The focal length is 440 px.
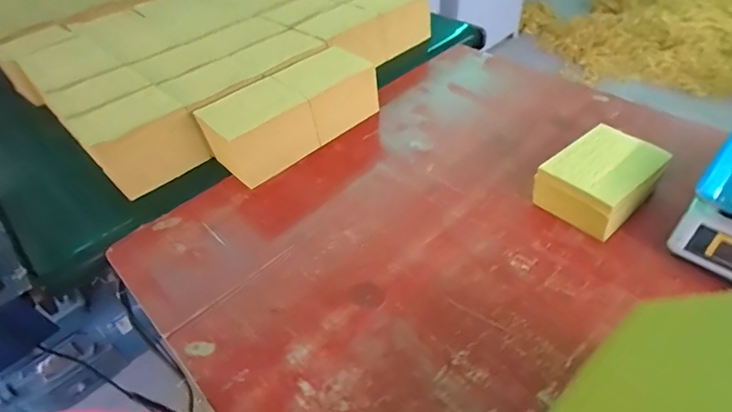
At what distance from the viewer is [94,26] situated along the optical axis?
1.135 meters

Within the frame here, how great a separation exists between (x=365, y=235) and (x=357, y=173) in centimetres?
15.8

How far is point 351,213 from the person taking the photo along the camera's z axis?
2.350 ft

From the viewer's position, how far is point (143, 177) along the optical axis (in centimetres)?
85.6

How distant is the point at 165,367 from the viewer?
126.7 cm

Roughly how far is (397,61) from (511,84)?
0.294 metres

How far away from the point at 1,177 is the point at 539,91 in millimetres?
1119

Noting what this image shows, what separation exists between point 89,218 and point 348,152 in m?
0.659

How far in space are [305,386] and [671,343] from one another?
385 mm

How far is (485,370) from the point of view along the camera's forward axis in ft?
1.678

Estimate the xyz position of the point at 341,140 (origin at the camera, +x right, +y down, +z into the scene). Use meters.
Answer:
(-0.048, -0.128, 0.863)

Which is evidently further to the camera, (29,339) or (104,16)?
(104,16)

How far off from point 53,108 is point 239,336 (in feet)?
2.223

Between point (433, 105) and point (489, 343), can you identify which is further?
point (433, 105)

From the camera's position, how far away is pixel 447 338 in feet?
1.781

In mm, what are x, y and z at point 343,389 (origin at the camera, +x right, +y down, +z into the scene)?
(-26, 210, 509)

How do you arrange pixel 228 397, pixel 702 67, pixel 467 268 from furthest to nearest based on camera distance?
pixel 702 67 > pixel 467 268 > pixel 228 397

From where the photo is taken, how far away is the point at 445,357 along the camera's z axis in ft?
1.729

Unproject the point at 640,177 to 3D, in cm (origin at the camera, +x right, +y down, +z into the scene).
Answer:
(38.2, -4.0, 61.6)

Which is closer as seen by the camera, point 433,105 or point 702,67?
point 433,105

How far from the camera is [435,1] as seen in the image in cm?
224.6

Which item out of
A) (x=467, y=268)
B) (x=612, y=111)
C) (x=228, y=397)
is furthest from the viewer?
(x=612, y=111)

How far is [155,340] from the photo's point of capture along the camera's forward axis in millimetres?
1225
